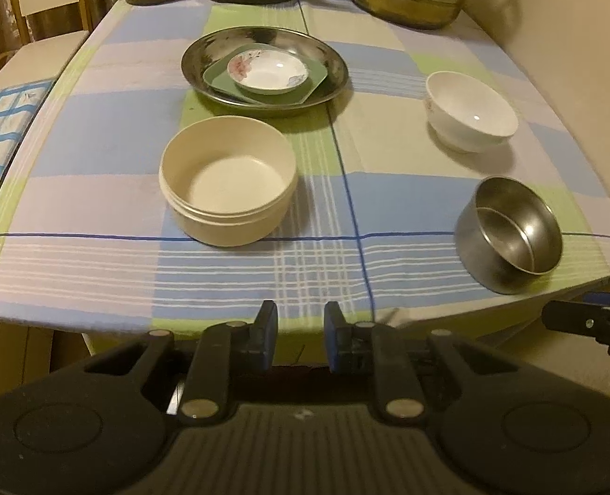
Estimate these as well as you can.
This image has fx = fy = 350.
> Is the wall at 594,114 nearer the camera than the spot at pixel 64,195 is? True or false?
false
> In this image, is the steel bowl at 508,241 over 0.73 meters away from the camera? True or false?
false
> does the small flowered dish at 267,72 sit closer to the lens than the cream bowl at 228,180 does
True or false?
false
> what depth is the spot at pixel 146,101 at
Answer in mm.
378 millimeters
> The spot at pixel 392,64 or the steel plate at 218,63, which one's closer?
the steel plate at 218,63
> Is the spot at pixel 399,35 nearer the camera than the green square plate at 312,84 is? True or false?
false
